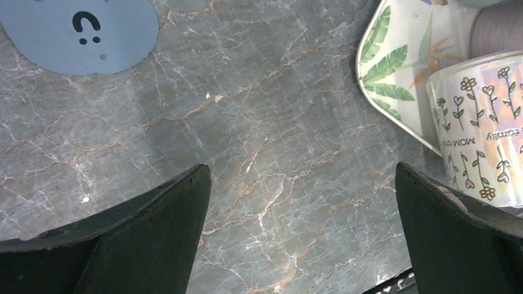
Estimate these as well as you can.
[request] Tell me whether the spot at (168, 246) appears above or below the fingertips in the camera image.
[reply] below
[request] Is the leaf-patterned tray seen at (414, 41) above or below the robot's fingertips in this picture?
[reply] above
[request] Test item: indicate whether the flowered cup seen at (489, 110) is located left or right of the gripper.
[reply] right
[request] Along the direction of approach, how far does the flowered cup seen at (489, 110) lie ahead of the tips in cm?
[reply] 8.8 cm
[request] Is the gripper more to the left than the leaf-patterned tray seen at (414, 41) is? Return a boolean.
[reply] true
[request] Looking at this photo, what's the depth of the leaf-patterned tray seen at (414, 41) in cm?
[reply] 31.2 cm
